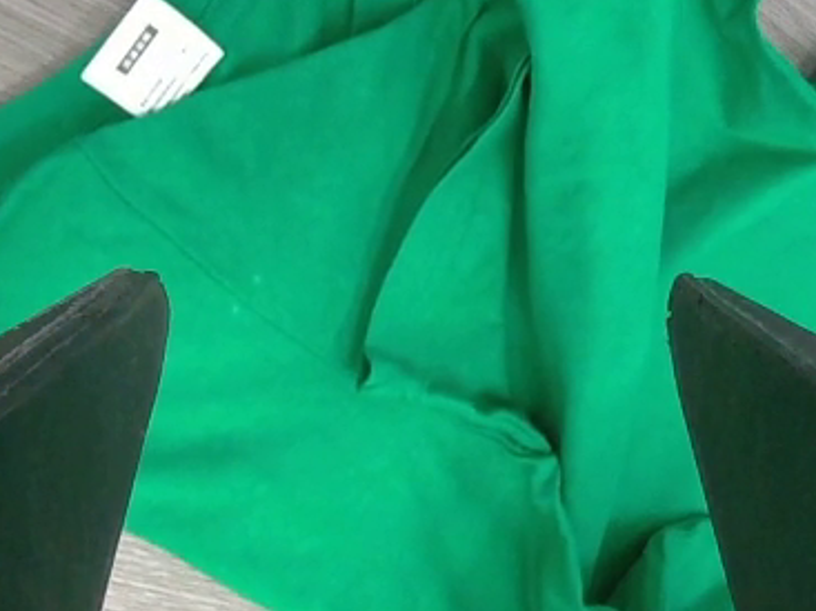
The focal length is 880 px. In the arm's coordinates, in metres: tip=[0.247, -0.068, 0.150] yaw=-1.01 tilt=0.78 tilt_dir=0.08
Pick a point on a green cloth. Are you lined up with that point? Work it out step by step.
Green cloth: pixel (501, 103)
Where the gripper would land if lowered straight down: (240, 164)
Offset right in the image ≈ 0.082 m
Offset up in the image ≈ 0.016 m
Image right, in the arm's axes = (cos(yaw), sin(yaw)) = (cos(-1.01), sin(-1.01)) = (0.532, -0.847)
Image up, in the arm's axes = (-sin(yaw), cos(yaw)) = (0.847, 0.532)
Move = offset right · image right + offset up · image up = 0.082 · (0.532, -0.847) + 0.016 · (0.847, 0.532) = (0.057, -0.061) m
Goal = tip + move = (0.247, -0.068) + (0.057, -0.061) = (0.304, -0.129) m
Distance to move = √(0.057² + (-0.061)²) = 0.083 m
Lined up (within 0.02 m)? 0.083 ≥ 0.02, so no
